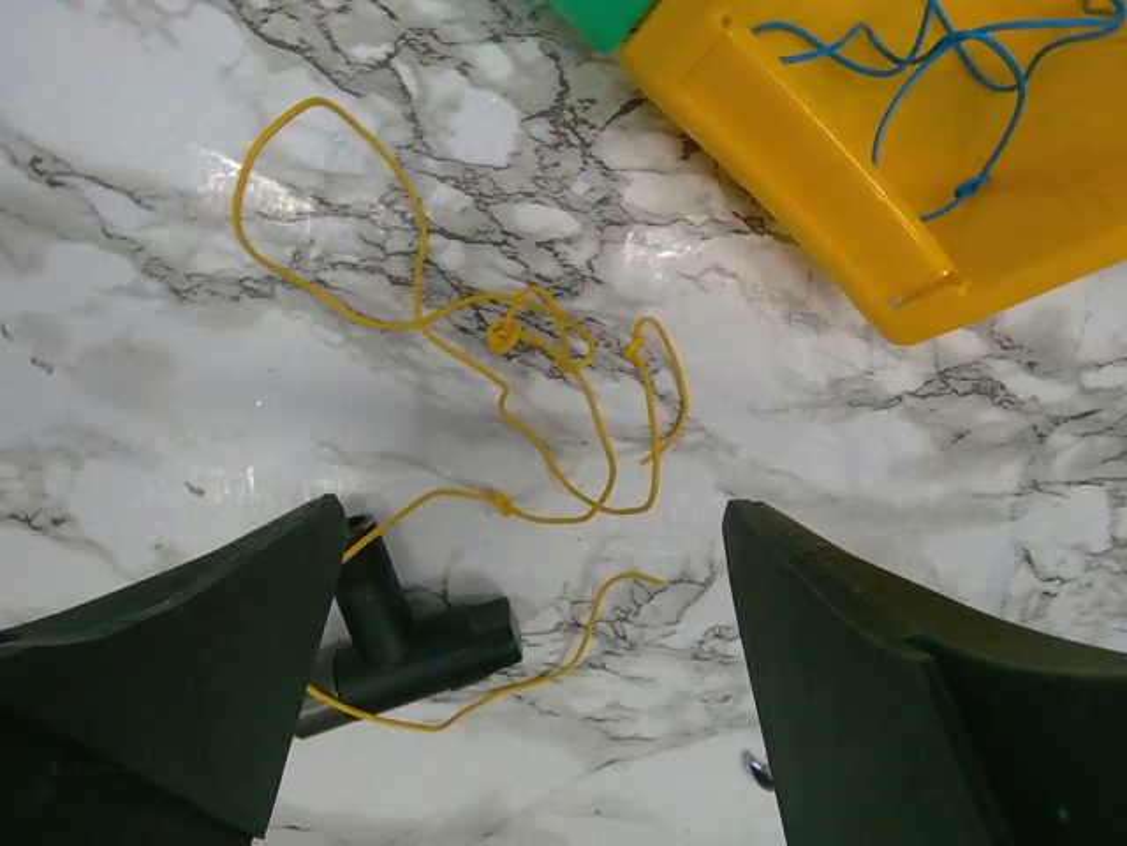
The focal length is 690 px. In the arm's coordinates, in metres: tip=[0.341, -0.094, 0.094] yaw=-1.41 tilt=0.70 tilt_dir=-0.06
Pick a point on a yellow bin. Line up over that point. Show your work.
Yellow bin: pixel (793, 127)
Spot straight below the gripper: (506, 442)
Gap right in the picture ≈ 0.070 m
Gap up in the picture ≈ 0.088 m
Picture right, in the arm's axes = (cos(yaw), sin(yaw)) = (cos(-1.41), sin(-1.41)) = (0.160, -0.987)
Picture up, in the arm's axes = (-sin(yaw), cos(yaw)) = (0.987, 0.160)
Move = gap right × picture right + gap up × picture up = 0.070 × (0.160, -0.987) + 0.088 × (0.987, 0.160) = (0.098, -0.055) m
Goal = tip + move = (0.341, -0.094) + (0.098, -0.055) = (0.439, -0.149) m
Distance to move = √(0.098² + (-0.055)²) = 0.112 m
Already lined up (within 0.02 m)? 0.112 ≥ 0.02, so no
